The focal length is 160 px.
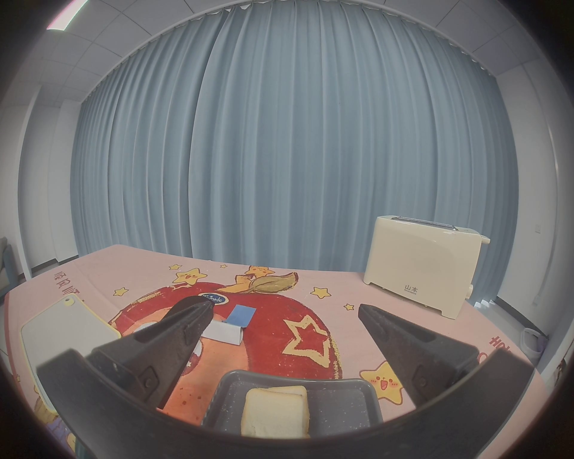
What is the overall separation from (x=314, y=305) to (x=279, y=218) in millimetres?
656

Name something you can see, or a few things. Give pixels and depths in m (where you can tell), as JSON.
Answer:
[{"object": "tray", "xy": [341, 400]}, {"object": "bread", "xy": [276, 412]}, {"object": "toaster", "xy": [421, 263], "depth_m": 0.227}]

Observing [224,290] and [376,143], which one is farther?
[376,143]

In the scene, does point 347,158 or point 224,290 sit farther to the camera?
point 347,158

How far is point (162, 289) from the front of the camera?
262mm

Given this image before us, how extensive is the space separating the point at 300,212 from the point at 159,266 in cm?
69.4

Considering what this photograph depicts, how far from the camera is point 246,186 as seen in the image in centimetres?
87.3

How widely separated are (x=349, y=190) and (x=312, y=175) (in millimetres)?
226

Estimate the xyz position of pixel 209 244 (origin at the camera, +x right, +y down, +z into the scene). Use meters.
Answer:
(-0.517, 0.098, 0.967)

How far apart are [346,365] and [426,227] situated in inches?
10.16

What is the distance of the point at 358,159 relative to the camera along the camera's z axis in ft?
2.473

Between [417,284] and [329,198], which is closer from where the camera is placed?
[417,284]

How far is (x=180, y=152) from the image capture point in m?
0.823

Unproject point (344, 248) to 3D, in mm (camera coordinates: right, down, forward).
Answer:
(337, 110, 885)

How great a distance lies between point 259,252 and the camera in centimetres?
94.6

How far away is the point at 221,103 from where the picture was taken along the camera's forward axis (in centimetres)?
76.7

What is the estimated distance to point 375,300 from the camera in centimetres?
26.6

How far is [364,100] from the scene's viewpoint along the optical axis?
0.673 metres
